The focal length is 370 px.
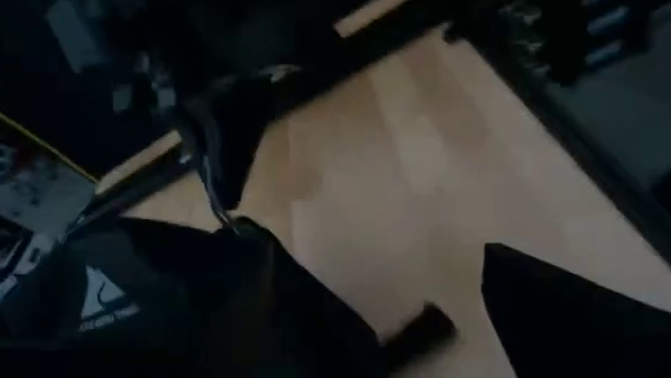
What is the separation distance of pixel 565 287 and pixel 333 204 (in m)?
0.307

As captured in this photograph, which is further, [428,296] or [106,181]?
[106,181]

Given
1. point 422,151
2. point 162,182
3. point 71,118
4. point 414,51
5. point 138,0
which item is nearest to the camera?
point 138,0

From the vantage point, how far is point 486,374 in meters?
0.224

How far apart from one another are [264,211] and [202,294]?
36.0 cm

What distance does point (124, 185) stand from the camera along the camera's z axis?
2.212 ft

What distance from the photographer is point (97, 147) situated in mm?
1409

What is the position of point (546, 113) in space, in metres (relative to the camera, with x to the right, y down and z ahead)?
(0.174, -0.062, 0.303)

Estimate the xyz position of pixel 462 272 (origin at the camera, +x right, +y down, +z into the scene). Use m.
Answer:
(0.092, 0.060, 0.267)

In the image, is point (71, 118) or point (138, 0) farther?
point (71, 118)

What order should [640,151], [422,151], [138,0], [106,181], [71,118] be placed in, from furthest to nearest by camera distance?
1. [71,118]
2. [106,181]
3. [422,151]
4. [640,151]
5. [138,0]

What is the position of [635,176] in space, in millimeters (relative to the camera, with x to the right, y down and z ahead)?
(197, -8, 241)

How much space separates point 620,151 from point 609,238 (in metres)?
0.070

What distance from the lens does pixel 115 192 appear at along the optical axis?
673mm

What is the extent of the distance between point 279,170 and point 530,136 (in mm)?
280

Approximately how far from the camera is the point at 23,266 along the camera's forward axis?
3.031 metres

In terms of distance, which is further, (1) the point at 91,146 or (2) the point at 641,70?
(1) the point at 91,146

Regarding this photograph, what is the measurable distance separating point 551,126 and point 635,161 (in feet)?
0.206

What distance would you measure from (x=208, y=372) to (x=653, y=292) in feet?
0.803

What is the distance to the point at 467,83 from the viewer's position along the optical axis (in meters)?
0.375

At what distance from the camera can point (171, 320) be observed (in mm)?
62

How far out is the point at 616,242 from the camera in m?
0.226

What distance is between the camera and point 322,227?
1.199 feet
